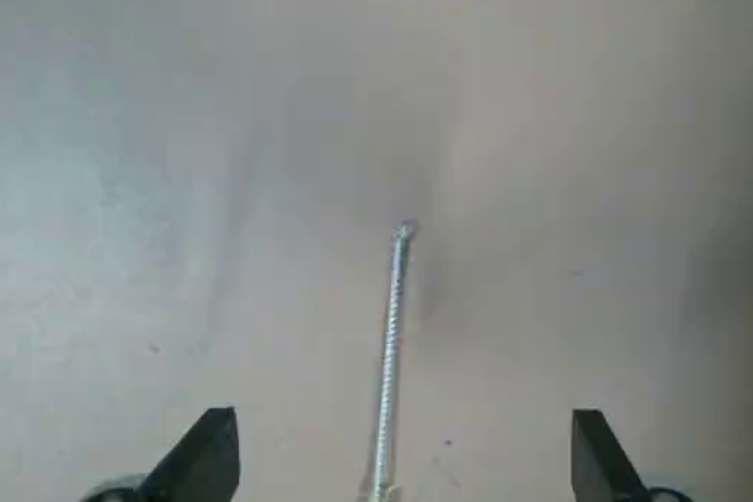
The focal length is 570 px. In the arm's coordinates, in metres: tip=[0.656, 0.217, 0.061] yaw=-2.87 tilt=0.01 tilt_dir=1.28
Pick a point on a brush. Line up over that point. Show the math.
Brush: at (390, 349)
Spot straight below the gripper: (418, 348)
Offset right in the image ≈ -0.010 m
Offset up in the image ≈ 0.001 m
Image right, in the arm's axes = (cos(yaw), sin(yaw)) = (cos(-2.87), sin(-2.87)) = (-0.963, -0.268)
Image up, in the arm's axes = (-sin(yaw), cos(yaw)) = (0.268, -0.963)
Move = offset right × image right + offset up × image up = -0.010 × (-0.963, -0.268) + 0.001 × (0.268, -0.963) = (0.010, 0.002) m
New position = tip + move = (0.656, 0.217) + (0.010, 0.002) = (0.666, 0.219) m
Length of the move = √(0.010² + 0.002²) = 0.010 m
Lined up to begin with (within 0.02 m)? 0.010 < 0.02, so yes
